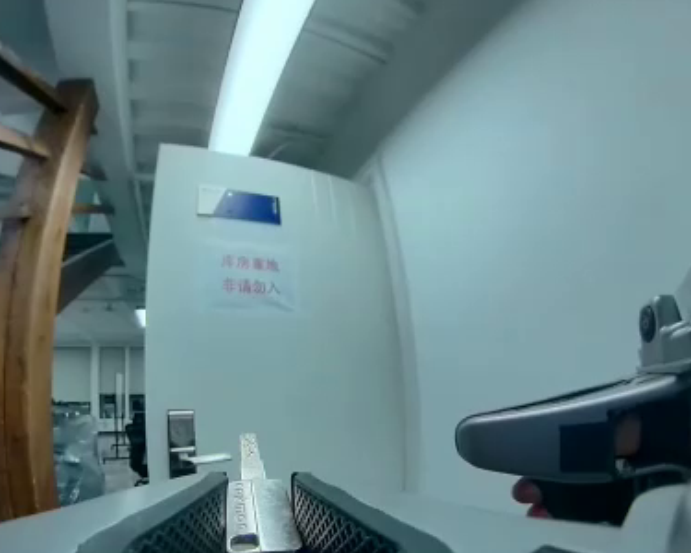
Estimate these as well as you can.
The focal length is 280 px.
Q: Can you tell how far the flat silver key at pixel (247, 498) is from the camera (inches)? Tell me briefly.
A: Somewhere near 3.0 inches.
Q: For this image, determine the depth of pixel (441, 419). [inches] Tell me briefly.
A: Estimated at 33.7 inches.
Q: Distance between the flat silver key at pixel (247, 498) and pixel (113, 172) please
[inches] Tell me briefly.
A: They're about 67.1 inches apart.
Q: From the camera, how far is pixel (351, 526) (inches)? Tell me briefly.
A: That's 2.1 inches.
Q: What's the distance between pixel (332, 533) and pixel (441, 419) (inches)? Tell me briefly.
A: Somewhere around 37.1 inches.
